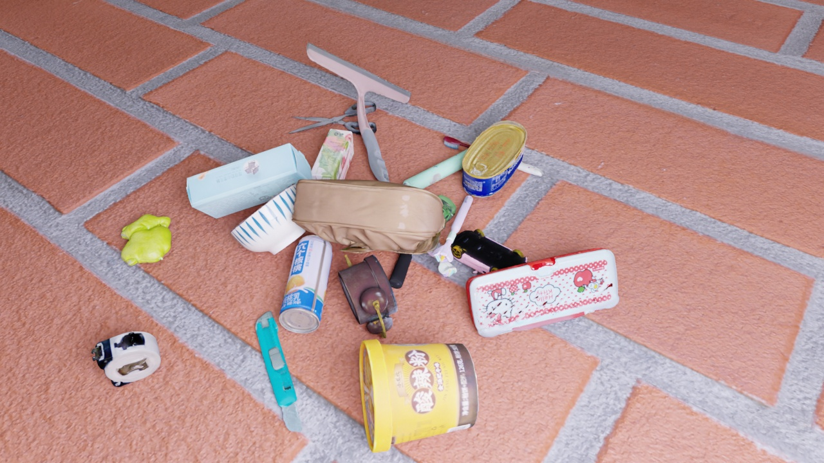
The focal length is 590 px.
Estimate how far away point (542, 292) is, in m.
0.741
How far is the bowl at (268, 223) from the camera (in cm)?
85.9
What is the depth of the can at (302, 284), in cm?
80.2
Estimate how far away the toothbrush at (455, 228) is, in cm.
86.5
